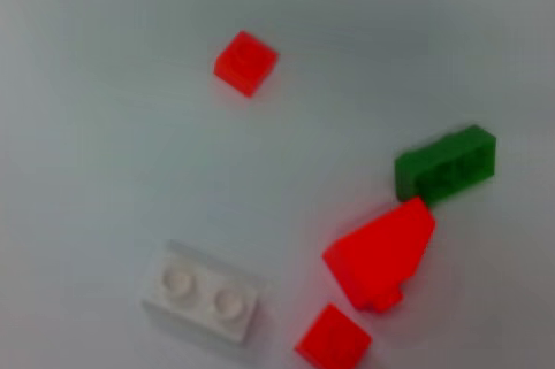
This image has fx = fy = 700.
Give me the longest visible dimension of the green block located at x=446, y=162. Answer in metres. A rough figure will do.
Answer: 0.03 m.
